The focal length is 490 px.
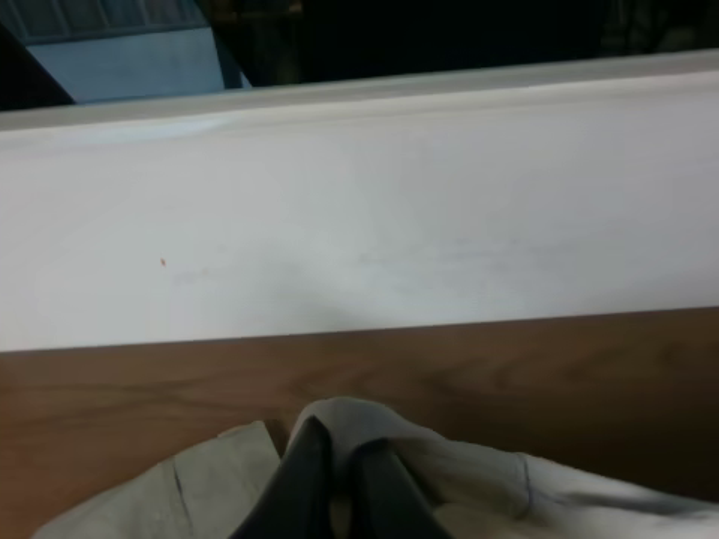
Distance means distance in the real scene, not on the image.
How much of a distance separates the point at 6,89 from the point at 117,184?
0.538 ft

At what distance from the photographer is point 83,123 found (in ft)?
1.781

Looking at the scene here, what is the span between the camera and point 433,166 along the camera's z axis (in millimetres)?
589

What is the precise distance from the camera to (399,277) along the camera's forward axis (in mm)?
708

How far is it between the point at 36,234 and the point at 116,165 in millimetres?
174

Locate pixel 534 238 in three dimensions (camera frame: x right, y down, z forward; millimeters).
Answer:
(236, -42, 669)

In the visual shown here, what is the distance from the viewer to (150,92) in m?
0.563

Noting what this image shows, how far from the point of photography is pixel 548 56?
0.556 m

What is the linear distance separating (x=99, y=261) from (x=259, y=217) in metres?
0.246

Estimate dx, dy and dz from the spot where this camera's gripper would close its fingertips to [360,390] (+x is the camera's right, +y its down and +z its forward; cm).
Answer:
(0.5, 13.8, 60.1)

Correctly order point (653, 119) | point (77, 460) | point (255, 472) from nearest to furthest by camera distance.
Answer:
point (255, 472) → point (653, 119) → point (77, 460)

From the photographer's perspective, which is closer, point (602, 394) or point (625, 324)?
point (602, 394)

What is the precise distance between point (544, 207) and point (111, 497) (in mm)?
598

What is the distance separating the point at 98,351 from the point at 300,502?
837 millimetres

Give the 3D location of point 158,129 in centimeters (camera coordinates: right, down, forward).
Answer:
(-23.0, -16.0, 54.5)

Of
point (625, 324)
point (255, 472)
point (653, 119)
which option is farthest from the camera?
point (625, 324)

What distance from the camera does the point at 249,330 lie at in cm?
77.3

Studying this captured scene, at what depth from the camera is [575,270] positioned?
70.9 centimetres

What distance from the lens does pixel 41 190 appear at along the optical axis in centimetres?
59.4

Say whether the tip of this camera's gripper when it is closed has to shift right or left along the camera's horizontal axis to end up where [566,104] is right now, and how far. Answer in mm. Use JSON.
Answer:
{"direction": "right", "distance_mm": 233}

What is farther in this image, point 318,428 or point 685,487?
point 685,487

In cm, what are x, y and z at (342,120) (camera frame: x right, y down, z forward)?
(-2.0, -16.8, 54.7)

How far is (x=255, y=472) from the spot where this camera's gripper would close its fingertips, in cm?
46.9

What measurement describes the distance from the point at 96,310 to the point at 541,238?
0.665 metres

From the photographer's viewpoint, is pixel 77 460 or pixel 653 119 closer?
pixel 653 119

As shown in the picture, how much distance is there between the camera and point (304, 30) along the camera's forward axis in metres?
0.530

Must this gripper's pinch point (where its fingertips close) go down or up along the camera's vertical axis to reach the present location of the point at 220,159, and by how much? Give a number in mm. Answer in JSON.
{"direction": "up", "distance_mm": 165}
